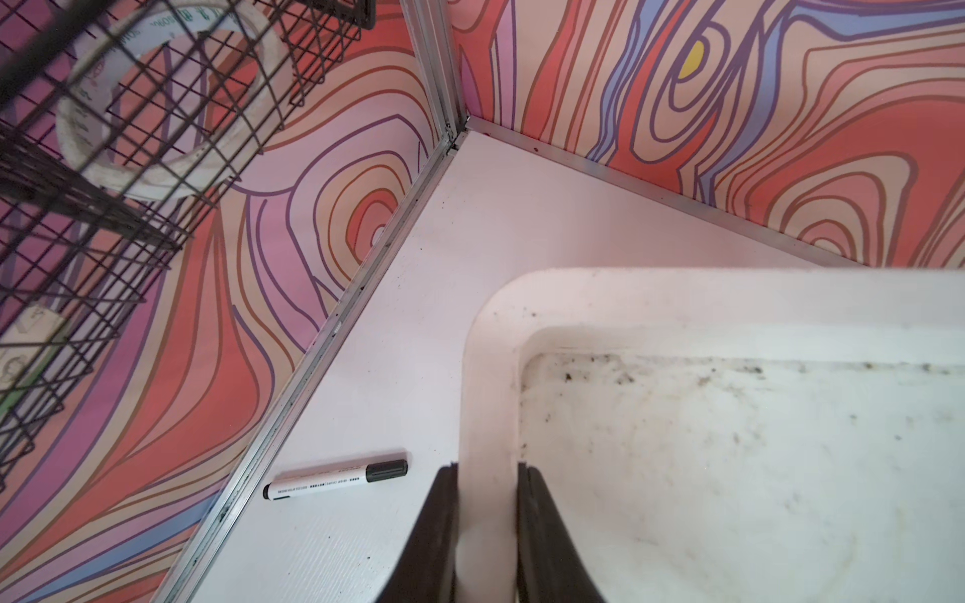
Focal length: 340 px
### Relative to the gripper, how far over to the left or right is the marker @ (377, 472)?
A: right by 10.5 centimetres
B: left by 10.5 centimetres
B

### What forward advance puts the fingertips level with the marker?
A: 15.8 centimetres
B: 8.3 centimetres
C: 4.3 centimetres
A

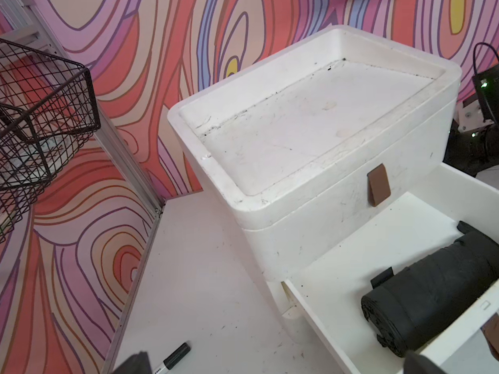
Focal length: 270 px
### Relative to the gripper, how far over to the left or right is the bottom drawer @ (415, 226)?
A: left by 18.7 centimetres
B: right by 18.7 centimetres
B

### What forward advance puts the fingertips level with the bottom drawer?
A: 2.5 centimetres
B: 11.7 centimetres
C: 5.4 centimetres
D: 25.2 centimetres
D

